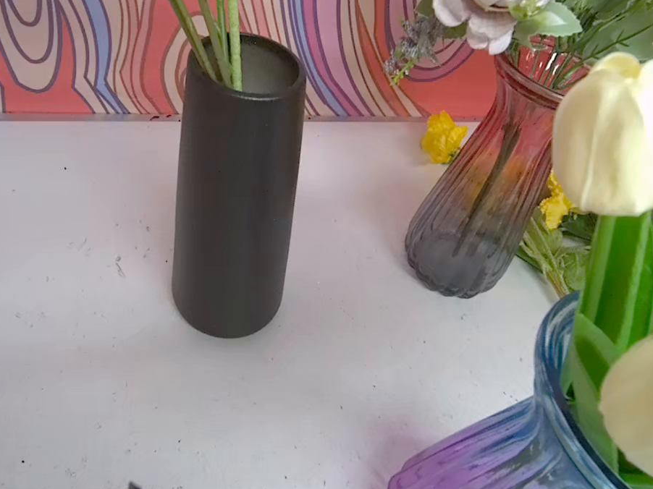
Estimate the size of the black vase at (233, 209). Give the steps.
Physical span ≈ 21.0 cm
Edges: (223, 337), (249, 35)
Span in the image = √((249 - 223)² + (337 - 35)²) = 303 px
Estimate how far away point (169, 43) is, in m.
0.554
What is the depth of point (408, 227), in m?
0.542
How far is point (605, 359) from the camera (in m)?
0.146
